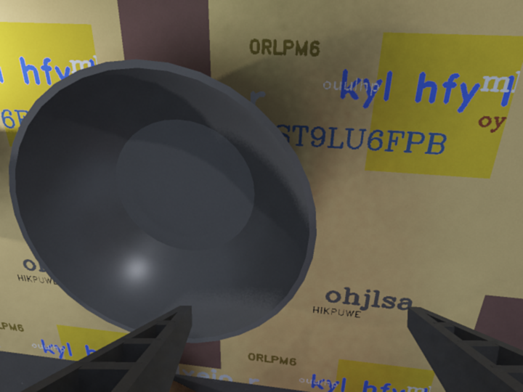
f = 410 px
> What's the offset between my fingertips and the bowl near (x=162, y=198), per axis of my own frame? In mm, please. Use a full sentence.
The hand-frame displacement from the fingertips to the bowl near (x=162, y=198) is 68mm left, 34mm up and 72mm forward.
> What's the offset between my fingertips and the spot at (x=497, y=101), per axis of my own frame? In mm, please. Use a full sentence.
The hand-frame displacement from the fingertips to the spot at (x=497, y=101) is 88mm right, 80mm up and 41mm forward.
> tell me up or down in the wrist image to point at the spot at (x=297, y=56)
Use a full sentence.
From the wrist cam's viewpoint, getting the tool on the spot at (x=297, y=56) means going up.
> Do you know how far the fingertips are from the spot at (x=144, y=290)? In mm, please. Tell me briefly.
Distance from the fingertips to the spot at (x=144, y=290): 106mm.
> What distance along the pointing axis separates the jaws from the spot at (x=297, y=56)? In mm, please. Use a full sentence.
The forward offset of the spot at (x=297, y=56) from the gripper's fingertips along the gripper's axis is 45mm.
